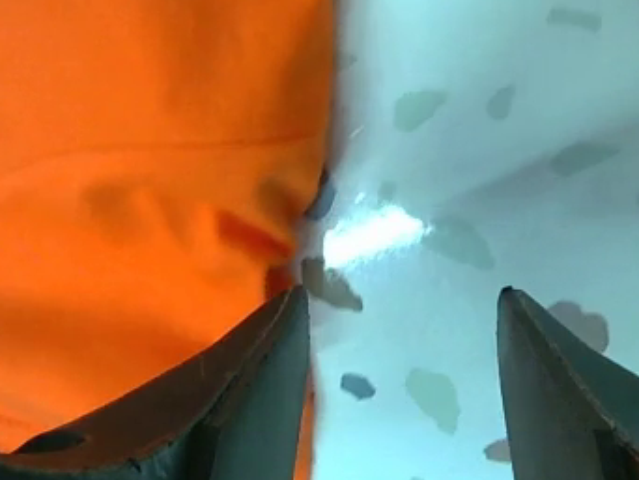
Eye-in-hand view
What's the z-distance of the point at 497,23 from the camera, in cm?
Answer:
15.2 cm
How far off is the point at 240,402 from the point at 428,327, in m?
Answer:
0.102 m
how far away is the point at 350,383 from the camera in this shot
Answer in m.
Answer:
0.202 m
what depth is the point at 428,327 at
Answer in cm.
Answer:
18.7 cm
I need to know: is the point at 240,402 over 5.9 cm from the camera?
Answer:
yes
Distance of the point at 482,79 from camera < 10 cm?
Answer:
no
